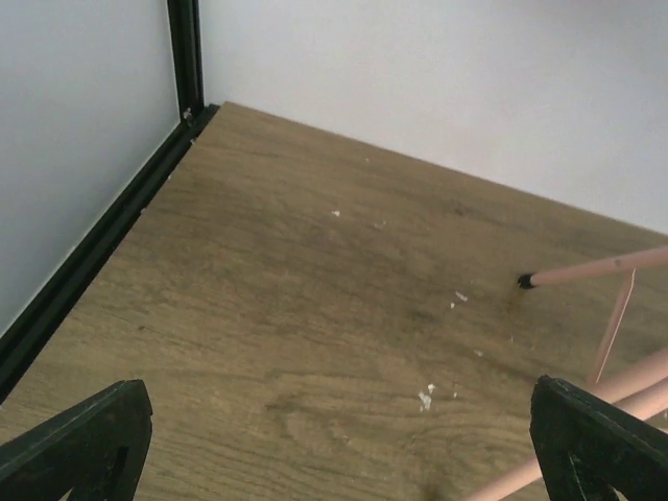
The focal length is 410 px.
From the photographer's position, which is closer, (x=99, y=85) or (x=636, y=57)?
(x=99, y=85)

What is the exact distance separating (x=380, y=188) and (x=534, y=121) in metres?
0.228

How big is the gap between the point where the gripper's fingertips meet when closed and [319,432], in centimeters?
29.1

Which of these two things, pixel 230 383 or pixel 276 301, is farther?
pixel 276 301

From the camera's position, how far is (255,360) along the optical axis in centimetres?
38.6

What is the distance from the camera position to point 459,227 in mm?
556

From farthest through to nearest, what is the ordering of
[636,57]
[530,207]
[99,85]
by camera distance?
1. [530,207]
2. [636,57]
3. [99,85]

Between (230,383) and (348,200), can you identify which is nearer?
(230,383)

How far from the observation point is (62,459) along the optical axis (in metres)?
0.066

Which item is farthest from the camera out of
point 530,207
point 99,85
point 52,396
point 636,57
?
point 530,207

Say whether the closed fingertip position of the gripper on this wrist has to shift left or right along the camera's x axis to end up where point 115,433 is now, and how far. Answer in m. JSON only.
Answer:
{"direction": "left", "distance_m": 0.045}

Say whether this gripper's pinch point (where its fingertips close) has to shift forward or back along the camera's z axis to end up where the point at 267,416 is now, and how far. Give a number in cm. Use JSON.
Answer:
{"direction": "forward", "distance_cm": 26.3}

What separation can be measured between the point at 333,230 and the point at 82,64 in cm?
31.1

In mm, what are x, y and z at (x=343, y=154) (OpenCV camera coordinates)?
(8, -146, 602)

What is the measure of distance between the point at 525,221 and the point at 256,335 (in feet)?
1.375

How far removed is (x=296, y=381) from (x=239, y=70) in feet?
1.478

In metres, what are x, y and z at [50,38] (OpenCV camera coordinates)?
(-0.250, -0.188, 0.351)

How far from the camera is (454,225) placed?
0.556 m

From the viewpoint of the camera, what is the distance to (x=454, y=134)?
59.2 centimetres

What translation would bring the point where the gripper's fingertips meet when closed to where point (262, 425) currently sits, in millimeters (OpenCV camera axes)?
(-66, 114, 258)

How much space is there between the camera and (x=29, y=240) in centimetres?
39.4

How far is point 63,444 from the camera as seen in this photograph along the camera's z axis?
66 millimetres

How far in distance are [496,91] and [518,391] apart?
375mm

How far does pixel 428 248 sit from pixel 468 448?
0.773 feet

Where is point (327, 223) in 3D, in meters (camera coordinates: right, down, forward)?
(-0.014, -0.038, 0.511)

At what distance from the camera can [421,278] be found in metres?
0.488

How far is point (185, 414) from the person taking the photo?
34.5cm
